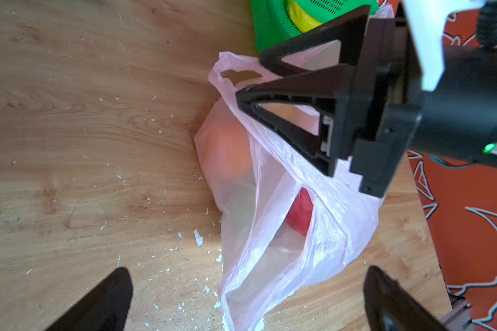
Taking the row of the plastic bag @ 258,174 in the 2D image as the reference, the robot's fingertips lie below it.
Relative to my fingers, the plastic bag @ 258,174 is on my right.
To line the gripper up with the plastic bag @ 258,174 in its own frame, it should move 0.6 in to the right and 1.5 in down.
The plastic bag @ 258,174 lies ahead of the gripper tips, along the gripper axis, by 5.1 in.
